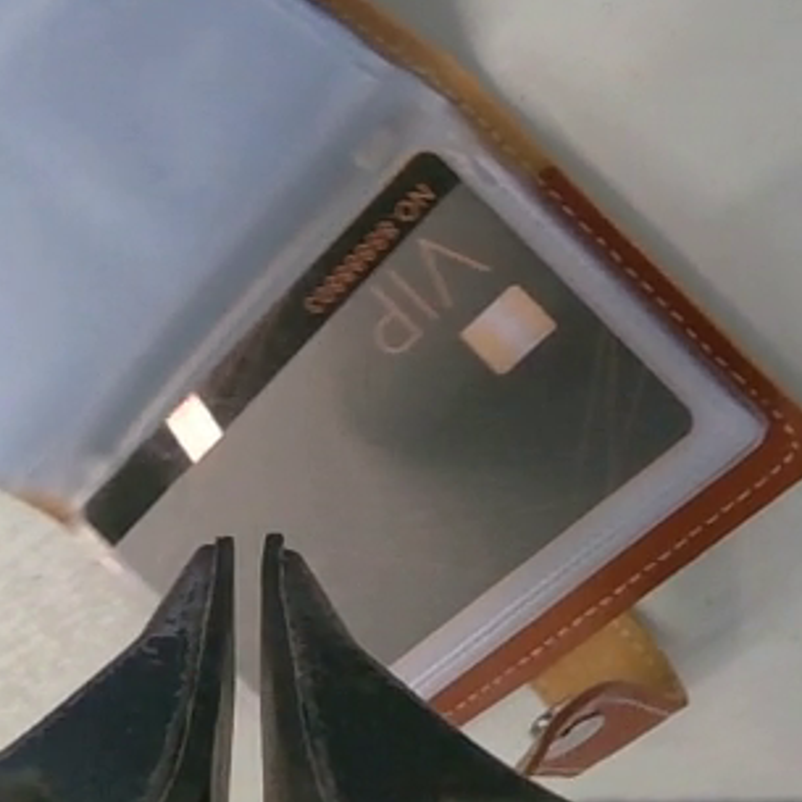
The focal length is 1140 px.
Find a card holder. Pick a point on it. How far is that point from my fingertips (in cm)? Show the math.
Where the fingertips would meet: pixel (244, 568), depth: about 14.9 cm
Card holder: pixel (56, 122), depth: about 14.7 cm
Forward = object depth - fingertip depth = 14.7 - 14.9 = -0.2 cm
Right of the fingertips: about -2.4 cm
Down from the fingertips: about -5.8 cm
Distance = sqrt(forward^2 + right^2 + down^2) = sqrt((-0.2)^2 + (-2.4)^2 + (-5.8)^2) = 6.3 cm
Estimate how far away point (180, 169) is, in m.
0.154
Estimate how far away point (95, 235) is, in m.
0.160
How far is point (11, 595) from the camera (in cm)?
21.9
